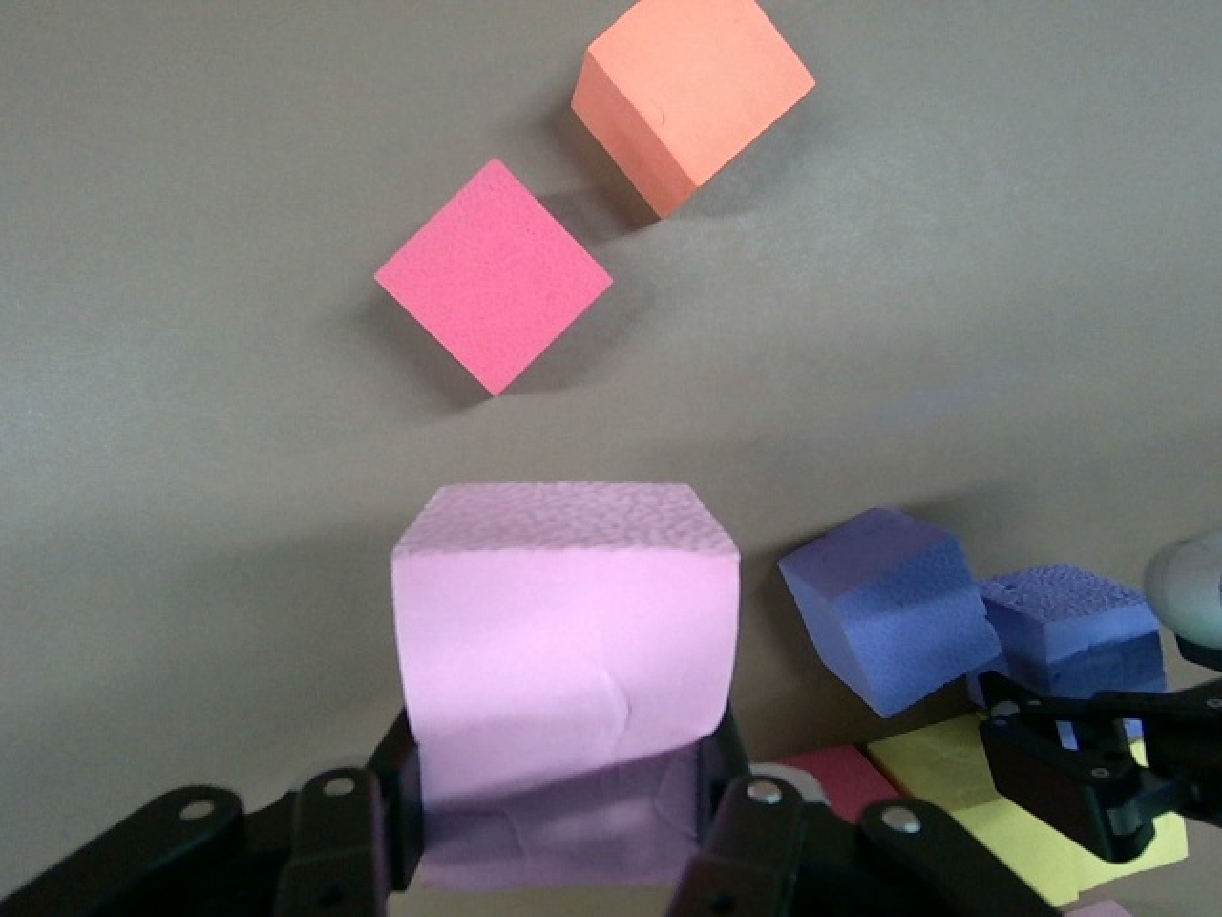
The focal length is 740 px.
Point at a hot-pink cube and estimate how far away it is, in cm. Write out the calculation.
Location: (493, 276)
Opposite edges: (433, 215), (556, 338)
Apparent span = sqrt((556 - 433)**2 + (338 - 215)**2) = 174 px
Actual span ~ 5.9 cm
Depth = focal length * actual span / apparent span = 740 * 5.9 / 174 = 25.1 cm
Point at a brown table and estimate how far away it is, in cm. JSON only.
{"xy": [191, 381], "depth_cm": 30.5}
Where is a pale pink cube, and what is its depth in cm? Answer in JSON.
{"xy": [566, 652], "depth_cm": 12.8}
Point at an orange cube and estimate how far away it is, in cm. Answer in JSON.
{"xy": [692, 94], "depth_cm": 26.3}
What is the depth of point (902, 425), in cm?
35.5
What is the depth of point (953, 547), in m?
0.300
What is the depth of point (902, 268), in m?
0.345
